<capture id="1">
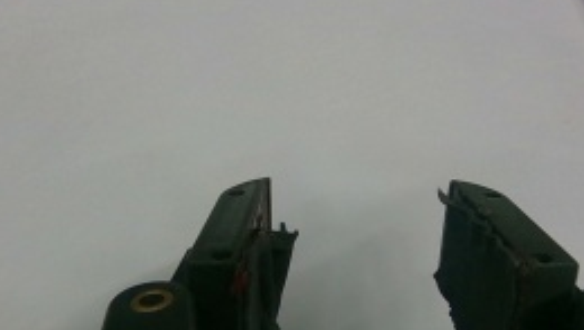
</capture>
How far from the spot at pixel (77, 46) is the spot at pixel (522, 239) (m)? Estimated: 0.219 m.
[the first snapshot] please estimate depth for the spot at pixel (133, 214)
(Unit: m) It's roughly 0.178 m from the lens.
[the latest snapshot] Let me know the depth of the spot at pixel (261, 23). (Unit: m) I'd say 0.246 m.
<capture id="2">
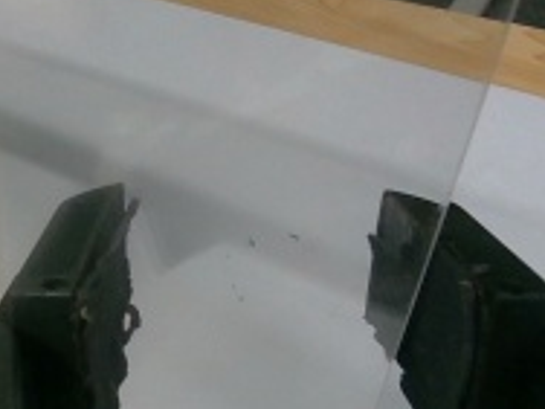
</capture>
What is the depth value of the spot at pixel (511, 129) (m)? That's 0.300 m.
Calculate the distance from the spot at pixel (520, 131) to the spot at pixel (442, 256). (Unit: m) It comes to 0.233 m.
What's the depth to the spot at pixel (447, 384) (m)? I'd estimate 0.084 m.
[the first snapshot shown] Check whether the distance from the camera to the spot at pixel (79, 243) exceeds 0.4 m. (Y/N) N.
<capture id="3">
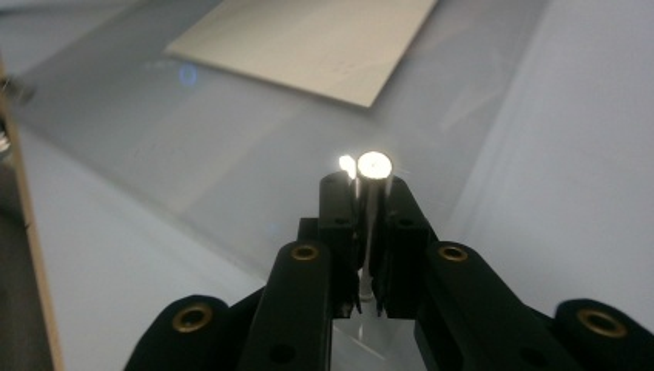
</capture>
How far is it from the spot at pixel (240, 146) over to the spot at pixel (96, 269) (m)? approx 0.080 m
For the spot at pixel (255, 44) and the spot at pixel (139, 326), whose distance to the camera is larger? I'd go with the spot at pixel (255, 44).
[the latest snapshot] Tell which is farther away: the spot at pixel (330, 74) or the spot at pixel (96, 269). The more distant is the spot at pixel (330, 74).
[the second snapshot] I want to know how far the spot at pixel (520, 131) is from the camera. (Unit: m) 0.299 m.
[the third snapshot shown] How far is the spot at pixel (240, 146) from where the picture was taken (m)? 0.167 m.
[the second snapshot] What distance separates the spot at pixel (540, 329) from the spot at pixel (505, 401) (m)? approx 0.010 m
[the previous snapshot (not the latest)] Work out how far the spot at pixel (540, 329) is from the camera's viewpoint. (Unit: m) The depth is 0.079 m.
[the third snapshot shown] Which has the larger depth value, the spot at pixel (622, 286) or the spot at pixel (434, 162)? Farther: the spot at pixel (434, 162)
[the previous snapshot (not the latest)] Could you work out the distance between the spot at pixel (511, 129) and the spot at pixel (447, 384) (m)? I'd say 0.239 m.
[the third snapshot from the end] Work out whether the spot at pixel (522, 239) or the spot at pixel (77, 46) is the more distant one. Farther: the spot at pixel (77, 46)
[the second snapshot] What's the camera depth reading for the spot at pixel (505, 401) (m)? That's 0.081 m.
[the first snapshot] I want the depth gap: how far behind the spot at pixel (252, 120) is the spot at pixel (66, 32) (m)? 0.034 m farther.
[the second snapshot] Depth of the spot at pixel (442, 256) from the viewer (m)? It's 0.087 m away.
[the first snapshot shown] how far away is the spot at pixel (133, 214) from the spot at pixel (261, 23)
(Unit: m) It comes to 0.118 m.
